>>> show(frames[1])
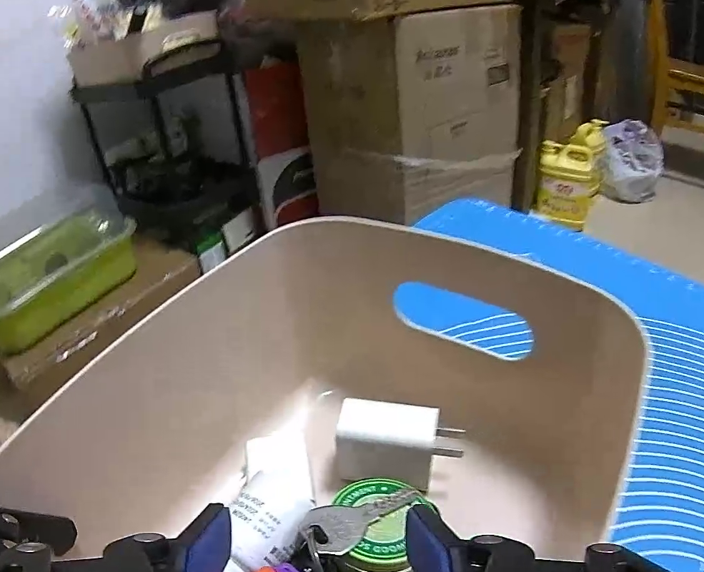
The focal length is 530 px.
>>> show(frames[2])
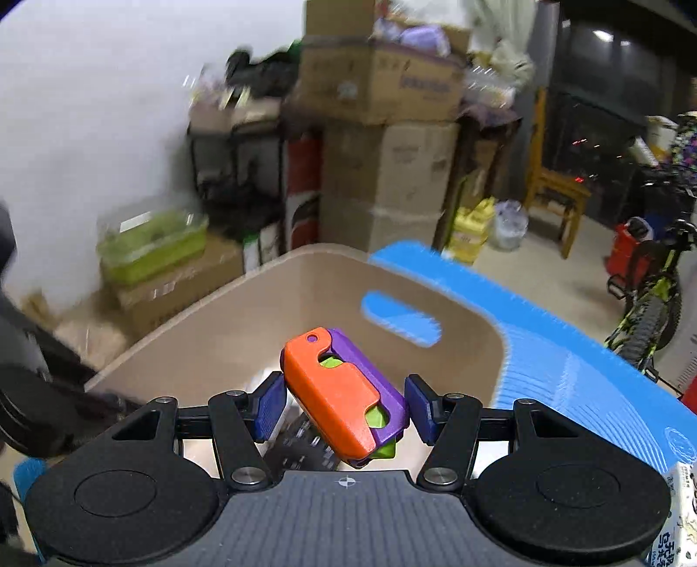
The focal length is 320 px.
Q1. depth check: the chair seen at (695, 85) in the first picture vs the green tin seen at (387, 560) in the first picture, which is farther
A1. chair

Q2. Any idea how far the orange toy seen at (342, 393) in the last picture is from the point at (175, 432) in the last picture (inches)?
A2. 3

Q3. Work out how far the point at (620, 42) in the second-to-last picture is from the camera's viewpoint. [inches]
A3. 66

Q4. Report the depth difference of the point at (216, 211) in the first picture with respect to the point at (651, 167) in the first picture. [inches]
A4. -17

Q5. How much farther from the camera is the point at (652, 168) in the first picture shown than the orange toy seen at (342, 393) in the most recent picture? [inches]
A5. 54

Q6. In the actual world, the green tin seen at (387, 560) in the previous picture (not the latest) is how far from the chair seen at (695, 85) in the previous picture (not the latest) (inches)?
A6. 74

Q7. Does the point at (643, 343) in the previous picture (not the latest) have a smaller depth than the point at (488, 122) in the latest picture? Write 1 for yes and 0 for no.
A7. 1

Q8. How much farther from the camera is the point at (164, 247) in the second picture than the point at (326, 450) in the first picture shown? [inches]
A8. 19

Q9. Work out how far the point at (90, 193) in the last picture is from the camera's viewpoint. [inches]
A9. 31

